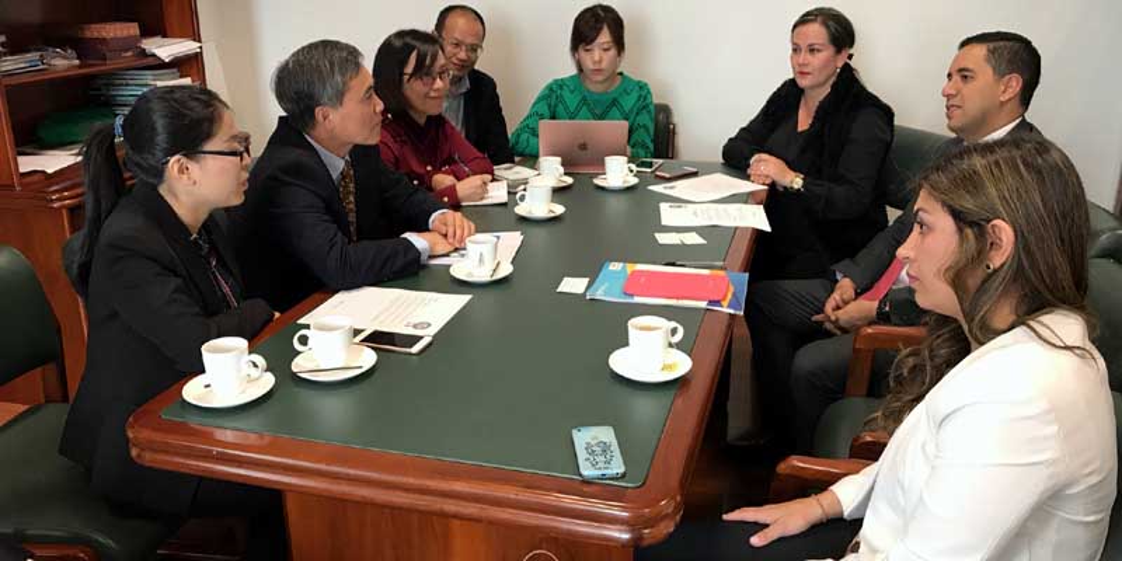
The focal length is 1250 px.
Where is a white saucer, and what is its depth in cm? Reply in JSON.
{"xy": [220, 403], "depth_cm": 213.2}
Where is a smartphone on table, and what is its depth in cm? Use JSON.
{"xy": [394, 341], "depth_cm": 236.7}
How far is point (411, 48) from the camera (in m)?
3.401
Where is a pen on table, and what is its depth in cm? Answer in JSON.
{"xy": [694, 264], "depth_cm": 279.5}
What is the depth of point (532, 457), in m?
1.995
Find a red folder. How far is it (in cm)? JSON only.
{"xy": [676, 285], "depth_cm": 264.0}
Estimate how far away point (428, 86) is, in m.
3.426
